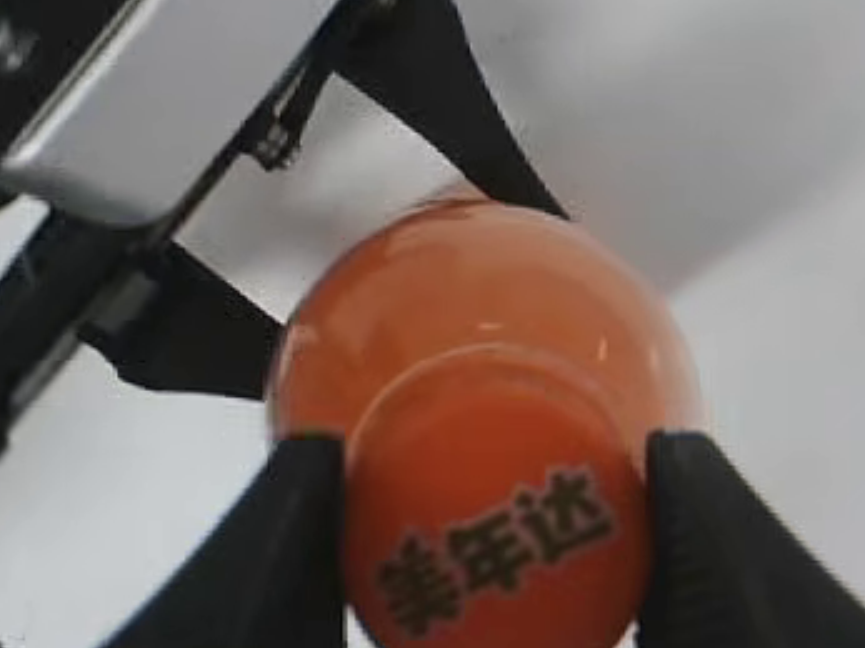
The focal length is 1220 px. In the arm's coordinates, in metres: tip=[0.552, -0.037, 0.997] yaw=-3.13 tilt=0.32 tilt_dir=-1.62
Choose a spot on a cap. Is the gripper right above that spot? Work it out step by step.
Cap: at (498, 559)
Spot straight below the gripper: (499, 532)
Offset right in the picture ≈ -0.001 m
Offset up in the picture ≈ 0.000 m
Picture right, in the arm's axes = (cos(yaw), sin(yaw)) = (cos(-3.13), sin(-3.13)) = (-1.000, -0.012)
Picture up, in the arm's axes = (-sin(yaw), cos(yaw)) = (0.012, -1.000)
Move = offset right × picture right + offset up × picture up = -0.001 × (-1.000, -0.012) + 0.000 × (0.012, -1.000) = (0.001, 0.000) m
New position = tip + move = (0.552, -0.037) + (0.001, 0.000) = (0.553, -0.037) m
Distance to move = √(0.001² + 0.000²) = 0.001 m
Lined up (within 0.02 m)? 0.001 < 0.02, so yes
